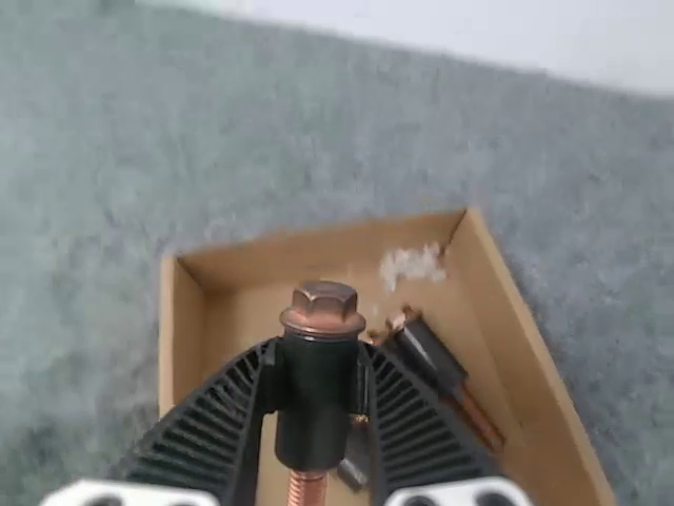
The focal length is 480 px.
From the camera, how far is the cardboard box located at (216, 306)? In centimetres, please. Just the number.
25.1
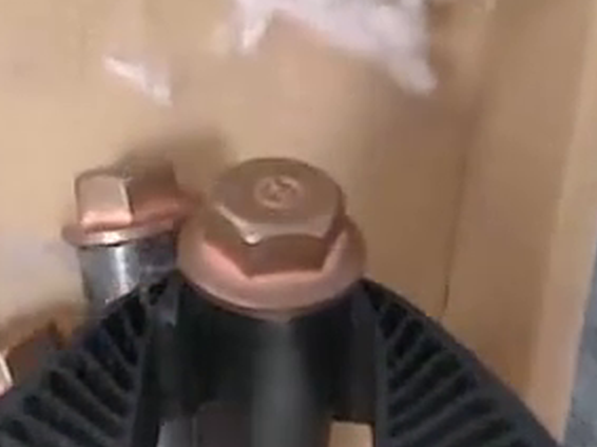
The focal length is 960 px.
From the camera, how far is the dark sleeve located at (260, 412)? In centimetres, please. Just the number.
12.2
